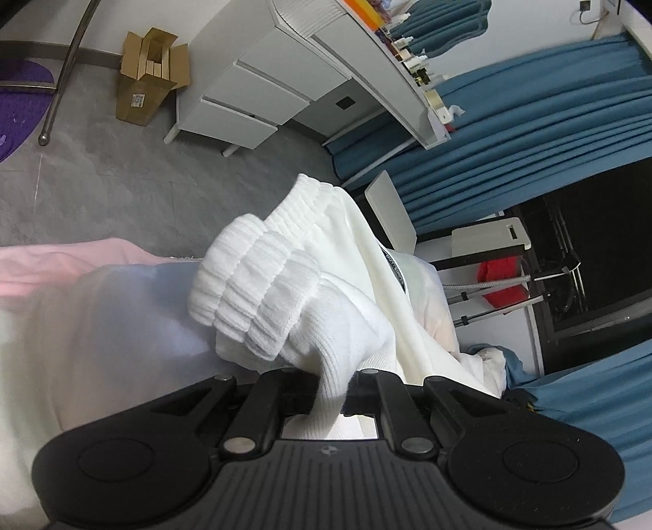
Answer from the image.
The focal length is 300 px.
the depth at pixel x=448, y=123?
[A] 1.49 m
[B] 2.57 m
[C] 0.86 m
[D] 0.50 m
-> A
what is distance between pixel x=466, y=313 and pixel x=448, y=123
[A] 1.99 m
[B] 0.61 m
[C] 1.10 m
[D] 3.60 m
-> C
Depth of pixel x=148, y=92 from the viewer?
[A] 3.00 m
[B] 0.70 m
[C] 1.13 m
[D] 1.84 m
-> B
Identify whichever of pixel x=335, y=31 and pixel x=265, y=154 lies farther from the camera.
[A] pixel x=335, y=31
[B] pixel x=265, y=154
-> B
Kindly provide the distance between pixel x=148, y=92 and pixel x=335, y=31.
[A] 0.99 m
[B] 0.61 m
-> B
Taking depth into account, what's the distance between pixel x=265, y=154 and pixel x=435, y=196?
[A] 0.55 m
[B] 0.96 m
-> B
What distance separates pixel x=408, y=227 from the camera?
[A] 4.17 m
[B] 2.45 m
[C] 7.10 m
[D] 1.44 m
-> D
